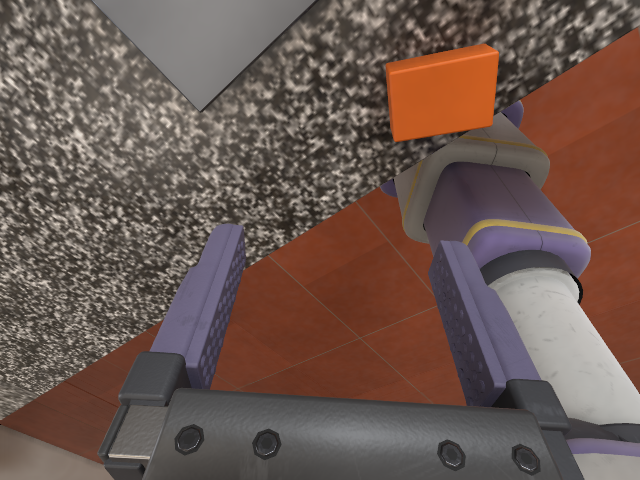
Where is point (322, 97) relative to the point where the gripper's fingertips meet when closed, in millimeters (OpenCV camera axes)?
(-5, -115, 148)

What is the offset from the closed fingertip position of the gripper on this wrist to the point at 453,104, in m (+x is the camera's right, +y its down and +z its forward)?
(0.086, -0.098, 0.116)

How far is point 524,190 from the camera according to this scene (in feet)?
1.66

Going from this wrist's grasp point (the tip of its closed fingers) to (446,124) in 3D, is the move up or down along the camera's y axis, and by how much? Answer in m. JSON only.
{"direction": "up", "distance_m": 0.087}

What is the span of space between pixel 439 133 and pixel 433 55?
5.3 cm

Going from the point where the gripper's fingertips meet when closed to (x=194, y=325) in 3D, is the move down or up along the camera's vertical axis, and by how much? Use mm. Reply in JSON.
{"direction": "down", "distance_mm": 18}

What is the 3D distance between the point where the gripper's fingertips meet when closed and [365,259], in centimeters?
152.6

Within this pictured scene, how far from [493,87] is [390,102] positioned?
0.223 feet

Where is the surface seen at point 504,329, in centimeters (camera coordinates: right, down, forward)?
(4.9, 2.4, 9.5)

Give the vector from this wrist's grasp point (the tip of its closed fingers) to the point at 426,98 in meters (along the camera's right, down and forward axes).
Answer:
(0.066, -0.101, 0.115)

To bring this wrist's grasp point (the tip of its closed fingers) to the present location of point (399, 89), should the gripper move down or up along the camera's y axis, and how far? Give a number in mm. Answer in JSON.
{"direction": "up", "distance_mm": 107}

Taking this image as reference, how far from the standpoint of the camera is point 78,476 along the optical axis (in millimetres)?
3269

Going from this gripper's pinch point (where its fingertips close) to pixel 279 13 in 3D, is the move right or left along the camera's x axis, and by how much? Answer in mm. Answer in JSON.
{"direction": "left", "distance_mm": 34}

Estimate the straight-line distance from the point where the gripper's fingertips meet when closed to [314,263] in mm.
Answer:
1548

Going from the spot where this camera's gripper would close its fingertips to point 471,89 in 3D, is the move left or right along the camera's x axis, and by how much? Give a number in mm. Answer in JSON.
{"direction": "right", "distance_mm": 95}

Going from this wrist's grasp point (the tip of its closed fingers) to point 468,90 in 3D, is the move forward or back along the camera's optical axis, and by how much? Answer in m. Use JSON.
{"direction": "forward", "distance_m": 0.110}

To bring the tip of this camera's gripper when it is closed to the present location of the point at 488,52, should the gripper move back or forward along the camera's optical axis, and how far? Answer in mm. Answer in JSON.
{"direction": "forward", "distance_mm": 97}

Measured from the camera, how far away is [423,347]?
201.9 cm

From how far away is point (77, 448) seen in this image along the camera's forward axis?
3247 mm

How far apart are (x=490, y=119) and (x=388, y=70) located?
80 millimetres
